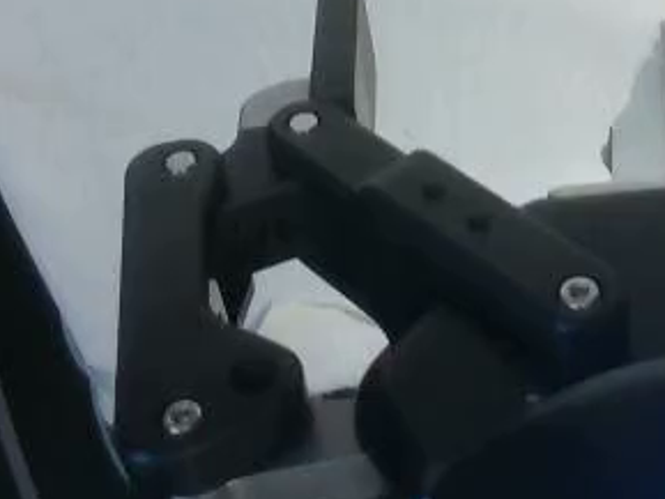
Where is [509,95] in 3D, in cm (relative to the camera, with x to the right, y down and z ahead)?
(9.2, -8.0, 72.1)

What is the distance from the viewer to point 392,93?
0.73m

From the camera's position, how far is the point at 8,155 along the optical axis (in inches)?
31.08

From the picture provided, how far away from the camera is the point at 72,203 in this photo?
2.686 feet

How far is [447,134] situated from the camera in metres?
0.75

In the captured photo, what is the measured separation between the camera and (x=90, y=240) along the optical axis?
84.4cm

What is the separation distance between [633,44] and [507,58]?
0.06 metres

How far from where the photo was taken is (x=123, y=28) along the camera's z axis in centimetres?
70.7

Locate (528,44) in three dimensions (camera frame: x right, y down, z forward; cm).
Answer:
(9.8, -10.3, 69.3)

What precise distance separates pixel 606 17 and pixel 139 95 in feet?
0.81

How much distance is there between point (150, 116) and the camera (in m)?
0.76

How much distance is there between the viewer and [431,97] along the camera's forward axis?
727 mm

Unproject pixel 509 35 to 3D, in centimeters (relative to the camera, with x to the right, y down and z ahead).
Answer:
(8.8, -10.7, 68.8)

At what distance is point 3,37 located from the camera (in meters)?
0.72
